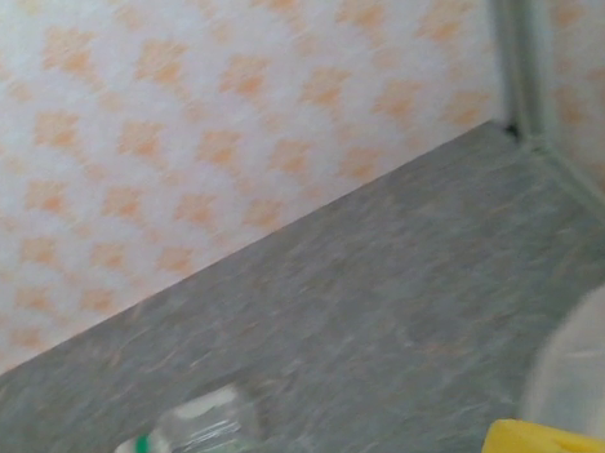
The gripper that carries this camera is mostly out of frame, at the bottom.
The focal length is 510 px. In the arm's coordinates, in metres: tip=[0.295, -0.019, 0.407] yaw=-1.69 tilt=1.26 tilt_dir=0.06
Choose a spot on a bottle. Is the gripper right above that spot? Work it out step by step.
Bottle: pixel (216, 426)
Where the gripper would land: below the image
Gap right in the image ≈ -0.203 m
Gap up in the image ≈ 0.184 m
Image right, in the arm's axes = (cos(yaw), sin(yaw)) = (cos(-1.69), sin(-1.69)) = (-0.119, -0.993)
Image up, in the arm's axes = (-sin(yaw), cos(yaw)) = (0.993, -0.119)
Move = gap right × image right + gap up × image up = -0.203 × (-0.119, -0.993) + 0.184 × (0.993, -0.119) = (0.207, 0.180) m
Target = tip + move = (0.295, -0.019) + (0.207, 0.180) = (0.502, 0.161) m
Length of the move = √(0.207² + 0.180²) = 0.274 m
Lined up (within 0.02 m)? 0.274 ≥ 0.02, so no
